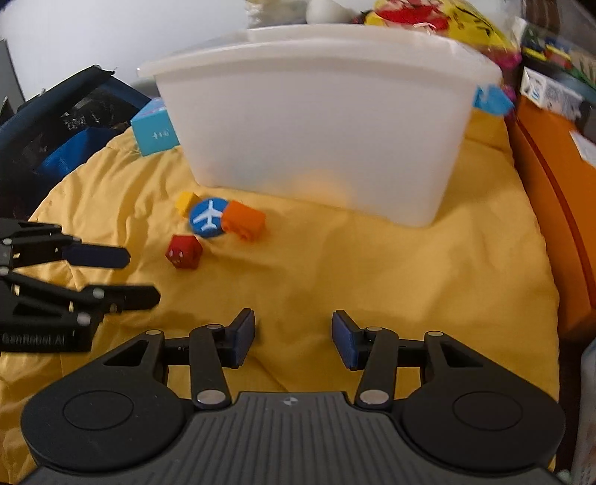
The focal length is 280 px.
1. Depth estimate for the surface at [388, 245], please. Report lengths in inches. Tell me briefly.
Approximately 7.8in.
2. Depth estimate for the surface at [501, 249], please. Report lengths in inches. Tell me briefly.
Approximately 7.0in.
3. Depth estimate for the surface at [268, 356], please. Report lengths in inches. Tell me briefly.
Approximately 6.0in.
4. Depth estimate for the surface at [438, 36], please. Report lengths in inches. Tell me briefly.
Approximately 7.4in.
